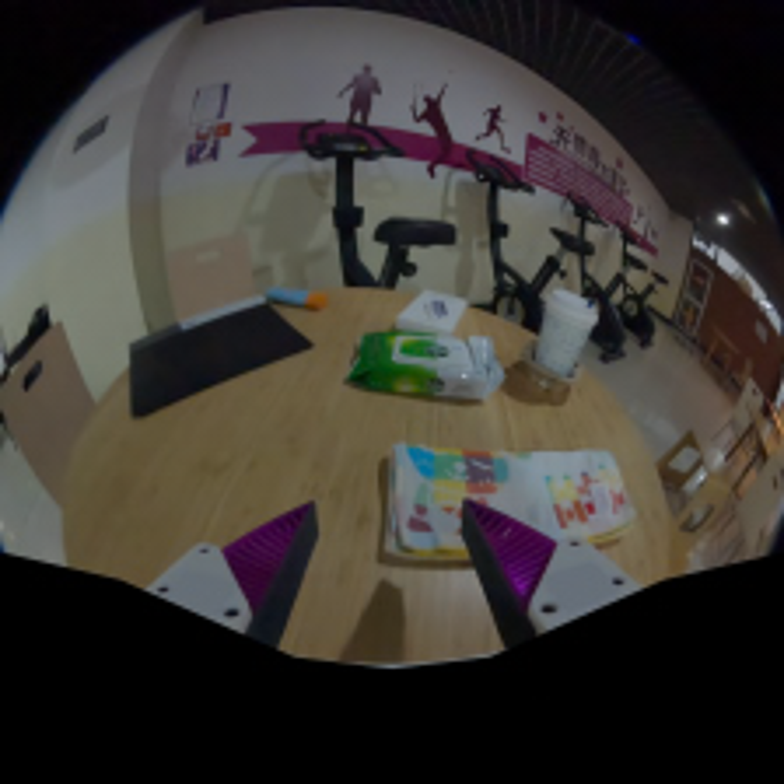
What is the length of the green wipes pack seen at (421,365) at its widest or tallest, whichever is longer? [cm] I'd guess 21.0 cm.
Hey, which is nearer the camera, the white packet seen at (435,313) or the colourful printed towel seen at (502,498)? Should be the colourful printed towel.
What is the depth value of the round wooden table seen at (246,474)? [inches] That's 11.3 in.
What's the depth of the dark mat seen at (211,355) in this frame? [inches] Its depth is about 17.3 in.
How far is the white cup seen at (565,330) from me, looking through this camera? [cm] Approximately 39.7 cm.
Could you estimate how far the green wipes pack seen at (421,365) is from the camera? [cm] Maybe 41.1 cm.
